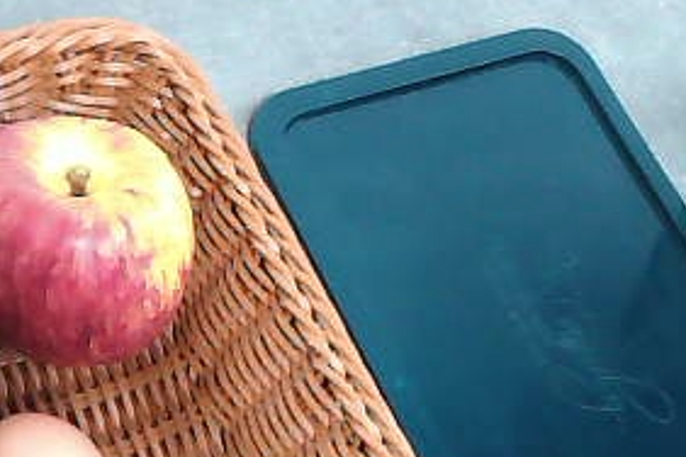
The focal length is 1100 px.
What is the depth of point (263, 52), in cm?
46.0
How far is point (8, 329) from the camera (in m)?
0.34
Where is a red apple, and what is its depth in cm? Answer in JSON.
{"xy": [74, 210], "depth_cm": 31.3}
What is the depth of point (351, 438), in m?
0.33
